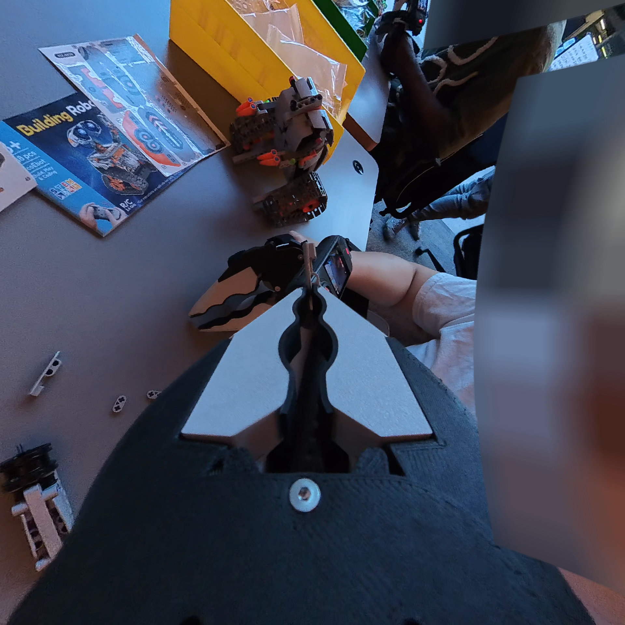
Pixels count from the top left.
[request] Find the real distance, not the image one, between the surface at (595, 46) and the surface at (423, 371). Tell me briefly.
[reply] About 434.3 centimetres apart.
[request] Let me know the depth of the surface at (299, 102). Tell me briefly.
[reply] It's about 29.4 centimetres away.
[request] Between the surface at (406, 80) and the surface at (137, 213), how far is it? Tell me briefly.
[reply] I get 86.3 centimetres.
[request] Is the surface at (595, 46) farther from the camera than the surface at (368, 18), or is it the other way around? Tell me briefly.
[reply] The surface at (595, 46), I'd say.
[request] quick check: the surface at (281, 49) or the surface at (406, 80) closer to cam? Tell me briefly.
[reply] The surface at (281, 49) is nearer the lens.
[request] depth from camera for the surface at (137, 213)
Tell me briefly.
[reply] Around 30.7 centimetres.
